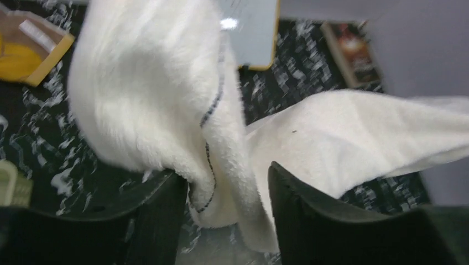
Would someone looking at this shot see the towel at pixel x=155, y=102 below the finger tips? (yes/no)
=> No.
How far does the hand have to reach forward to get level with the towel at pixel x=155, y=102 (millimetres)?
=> Around 14 mm forward.
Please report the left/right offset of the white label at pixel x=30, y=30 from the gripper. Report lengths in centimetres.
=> Estimate: 32.8 cm left.
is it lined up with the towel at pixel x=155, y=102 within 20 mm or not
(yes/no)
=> no
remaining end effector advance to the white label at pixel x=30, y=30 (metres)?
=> About 0.297 m along the axis.
